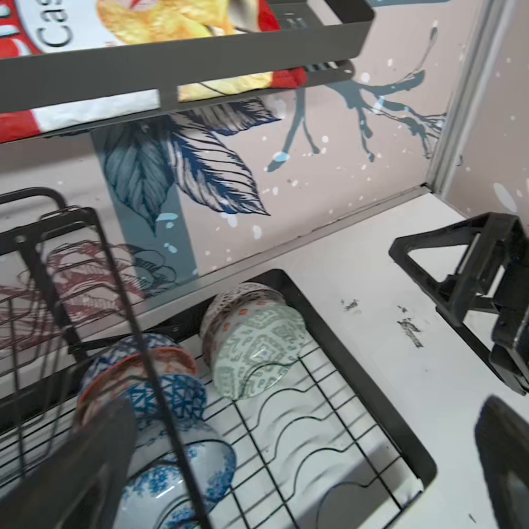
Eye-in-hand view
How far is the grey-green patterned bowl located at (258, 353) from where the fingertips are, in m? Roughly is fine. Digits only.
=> 0.38
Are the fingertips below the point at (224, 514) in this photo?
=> no
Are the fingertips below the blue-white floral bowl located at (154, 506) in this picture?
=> no
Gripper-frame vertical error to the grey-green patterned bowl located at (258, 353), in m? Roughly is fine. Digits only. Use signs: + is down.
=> 0.27
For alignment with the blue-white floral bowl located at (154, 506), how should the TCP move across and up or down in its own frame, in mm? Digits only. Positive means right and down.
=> [-129, 269]
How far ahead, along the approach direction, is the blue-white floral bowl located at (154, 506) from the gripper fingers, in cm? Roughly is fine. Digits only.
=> 11
